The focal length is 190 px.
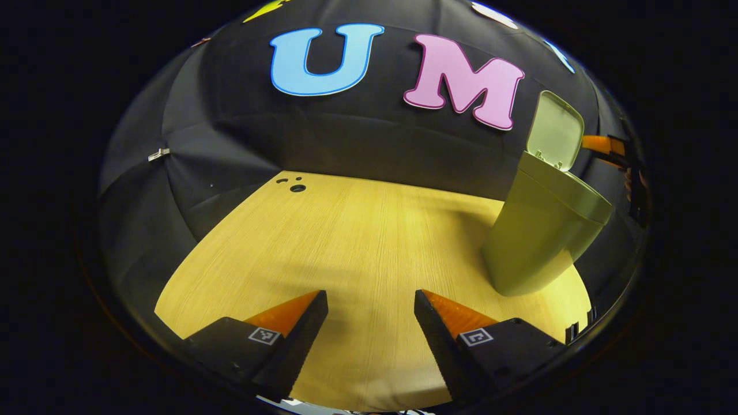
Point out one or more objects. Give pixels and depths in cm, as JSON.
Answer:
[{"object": "desk", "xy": [346, 242], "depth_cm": 39.4}]

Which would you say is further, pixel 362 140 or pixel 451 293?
pixel 362 140

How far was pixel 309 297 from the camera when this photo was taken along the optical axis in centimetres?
13.2

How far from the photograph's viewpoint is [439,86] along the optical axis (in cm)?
36.4

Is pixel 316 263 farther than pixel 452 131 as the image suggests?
No

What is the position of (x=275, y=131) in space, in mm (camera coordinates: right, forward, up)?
(-308, 495, 300)

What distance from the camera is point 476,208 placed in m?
0.589

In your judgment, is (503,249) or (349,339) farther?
(503,249)

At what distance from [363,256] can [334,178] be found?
1.254 ft

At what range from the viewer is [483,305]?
265 millimetres

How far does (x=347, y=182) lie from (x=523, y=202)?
0.533 meters

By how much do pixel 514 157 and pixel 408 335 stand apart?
65.8cm

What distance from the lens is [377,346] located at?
202 mm

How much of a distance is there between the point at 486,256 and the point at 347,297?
33.3 cm

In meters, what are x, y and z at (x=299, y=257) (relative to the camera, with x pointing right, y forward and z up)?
(-0.138, 0.335, -0.103)

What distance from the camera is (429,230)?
18.03 inches

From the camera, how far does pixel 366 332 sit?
8.81 inches

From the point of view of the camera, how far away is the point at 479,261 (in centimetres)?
37.2
